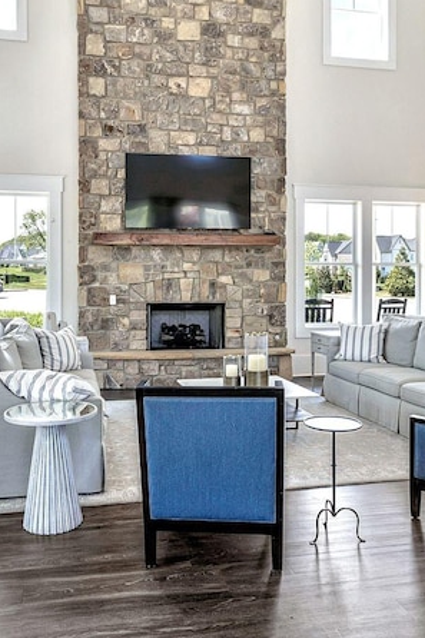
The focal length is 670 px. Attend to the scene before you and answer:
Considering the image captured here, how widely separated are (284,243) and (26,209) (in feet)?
10.2

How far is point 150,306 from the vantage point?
7.74 metres

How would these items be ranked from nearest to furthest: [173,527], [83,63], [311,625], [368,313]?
1. [311,625]
2. [173,527]
3. [83,63]
4. [368,313]

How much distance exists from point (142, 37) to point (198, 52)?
26.5 inches

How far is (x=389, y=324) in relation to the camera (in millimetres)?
6334

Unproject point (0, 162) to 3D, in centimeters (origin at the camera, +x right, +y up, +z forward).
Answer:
(-239, 177, 736)

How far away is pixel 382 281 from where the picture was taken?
29.0 ft

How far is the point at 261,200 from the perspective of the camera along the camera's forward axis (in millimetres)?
8058

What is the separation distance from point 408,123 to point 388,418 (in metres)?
4.76

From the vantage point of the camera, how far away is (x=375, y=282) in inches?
346

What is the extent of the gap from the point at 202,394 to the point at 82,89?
565cm

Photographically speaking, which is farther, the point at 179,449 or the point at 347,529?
the point at 347,529

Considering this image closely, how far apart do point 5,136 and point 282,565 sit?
6.00m

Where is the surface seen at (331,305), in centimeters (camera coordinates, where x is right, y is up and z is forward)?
(150, 19, 862)

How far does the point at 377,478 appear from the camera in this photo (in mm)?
4227

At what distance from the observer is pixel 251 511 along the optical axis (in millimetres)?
2932

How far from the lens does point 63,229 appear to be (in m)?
7.57

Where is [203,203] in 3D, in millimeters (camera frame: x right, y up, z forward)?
(-108, 1359, 7793)

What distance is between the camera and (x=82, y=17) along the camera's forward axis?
24.3 ft

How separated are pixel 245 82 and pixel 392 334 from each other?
3.64 m

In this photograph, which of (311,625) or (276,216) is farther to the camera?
(276,216)

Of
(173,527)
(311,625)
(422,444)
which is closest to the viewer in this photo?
(311,625)

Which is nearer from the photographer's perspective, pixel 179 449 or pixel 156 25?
pixel 179 449
